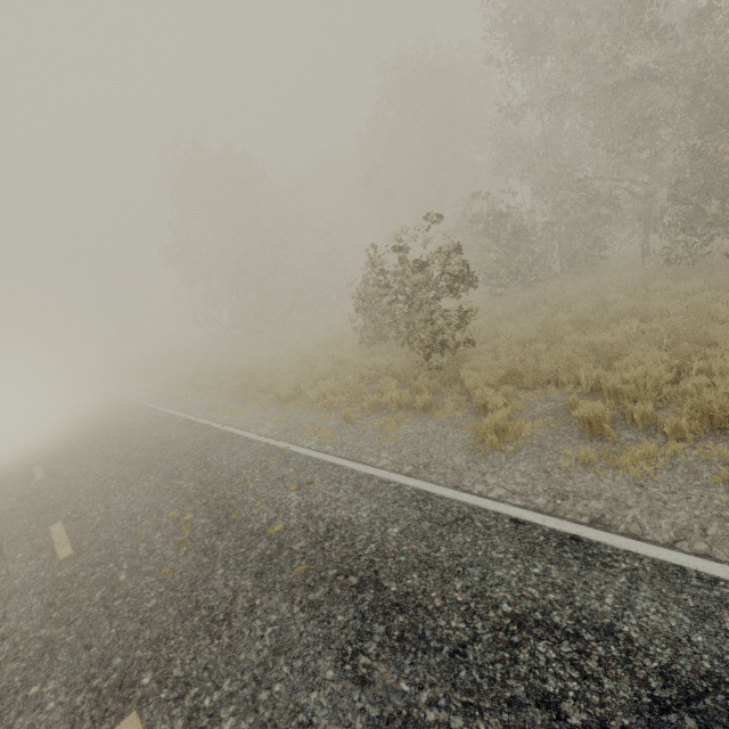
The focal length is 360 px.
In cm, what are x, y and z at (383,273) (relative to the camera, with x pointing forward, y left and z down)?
(899, -46, -223)

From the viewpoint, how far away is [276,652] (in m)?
3.15

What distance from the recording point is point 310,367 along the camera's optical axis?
44.7ft

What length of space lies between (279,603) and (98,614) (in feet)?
7.32

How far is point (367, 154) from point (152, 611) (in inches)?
1376

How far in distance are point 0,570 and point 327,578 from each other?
5444 mm

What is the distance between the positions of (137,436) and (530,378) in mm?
10466

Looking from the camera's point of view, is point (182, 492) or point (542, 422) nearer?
point (542, 422)

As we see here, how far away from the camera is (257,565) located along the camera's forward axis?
4.22 meters

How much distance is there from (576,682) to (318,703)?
1819 millimetres

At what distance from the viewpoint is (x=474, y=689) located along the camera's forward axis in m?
2.54

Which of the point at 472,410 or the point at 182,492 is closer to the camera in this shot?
the point at 182,492

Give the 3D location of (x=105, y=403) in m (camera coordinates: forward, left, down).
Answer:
(16.61, 11.81, 1.79)

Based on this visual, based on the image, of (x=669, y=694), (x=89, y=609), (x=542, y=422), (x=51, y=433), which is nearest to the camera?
(x=669, y=694)

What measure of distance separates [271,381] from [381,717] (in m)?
10.5

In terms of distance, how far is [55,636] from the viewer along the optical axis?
3.96m

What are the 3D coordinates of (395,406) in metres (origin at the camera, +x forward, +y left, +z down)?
(8.10, -0.70, 0.92)

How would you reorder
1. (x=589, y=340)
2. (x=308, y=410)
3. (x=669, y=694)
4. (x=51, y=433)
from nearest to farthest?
(x=669, y=694) → (x=589, y=340) → (x=308, y=410) → (x=51, y=433)

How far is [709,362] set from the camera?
6.34m

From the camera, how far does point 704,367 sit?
6430 mm

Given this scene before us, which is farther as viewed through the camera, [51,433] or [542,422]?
[51,433]

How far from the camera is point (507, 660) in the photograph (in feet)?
8.77

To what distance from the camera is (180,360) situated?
75.2 feet
